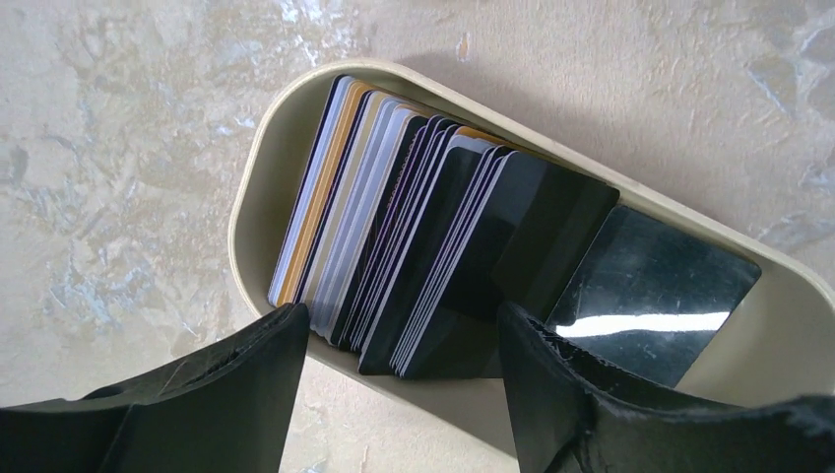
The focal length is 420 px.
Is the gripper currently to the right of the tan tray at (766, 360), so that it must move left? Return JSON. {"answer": false}
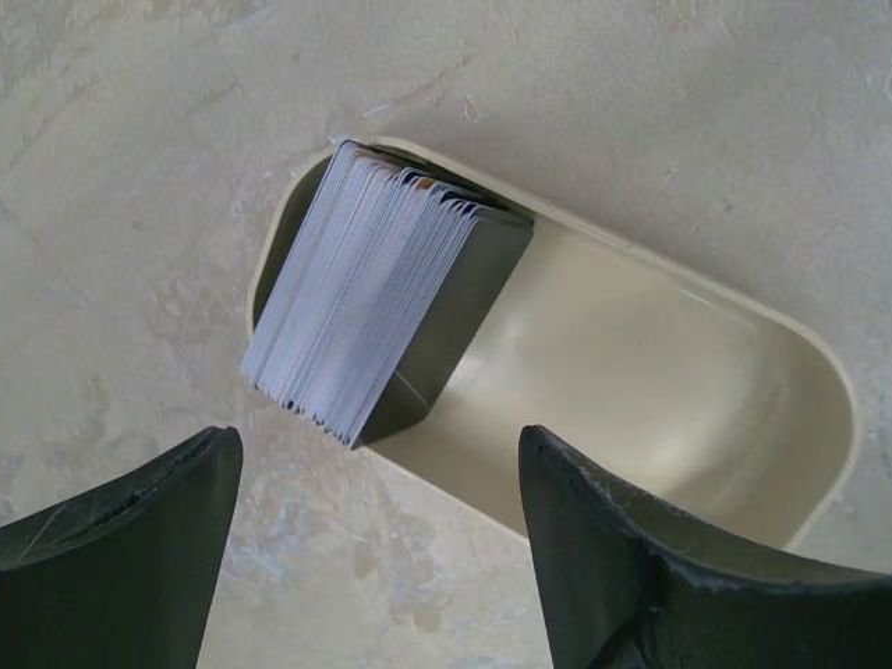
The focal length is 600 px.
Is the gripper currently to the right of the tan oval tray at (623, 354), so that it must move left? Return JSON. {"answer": false}
